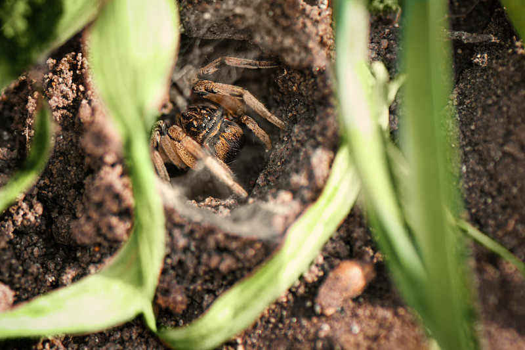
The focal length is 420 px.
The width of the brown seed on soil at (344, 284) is 10 millimeters.
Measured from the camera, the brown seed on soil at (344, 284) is 112 millimeters away.
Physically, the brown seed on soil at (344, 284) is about 18 millimeters in length.
